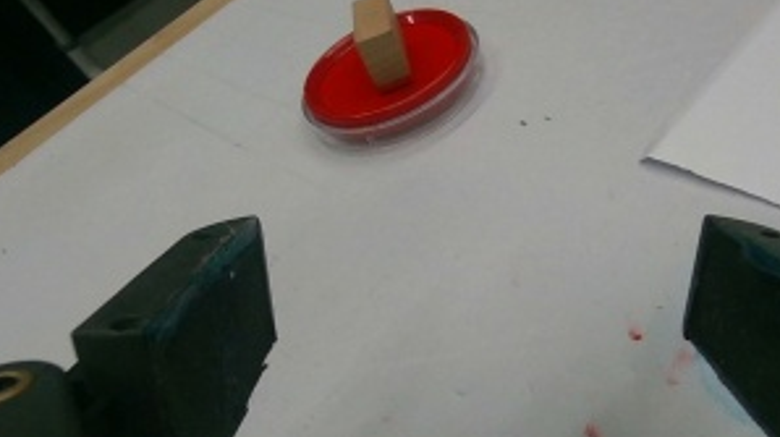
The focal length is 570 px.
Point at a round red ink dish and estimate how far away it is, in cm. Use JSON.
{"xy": [354, 113], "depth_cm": 22.3}
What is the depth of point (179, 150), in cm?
28.0
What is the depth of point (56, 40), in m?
1.331
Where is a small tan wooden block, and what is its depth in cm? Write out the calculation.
Location: (378, 40)
Edge pixels: (357, 49), (402, 34)
Size in the image = √((402 − 357)² + (49 − 34)²) = 47 px
Actual size ≈ 1.8 cm
Depth = focal length × actual size ÷ size in the image = 570 × 1.8 ÷ 47 = 21.8 cm
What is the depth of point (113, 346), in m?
0.068
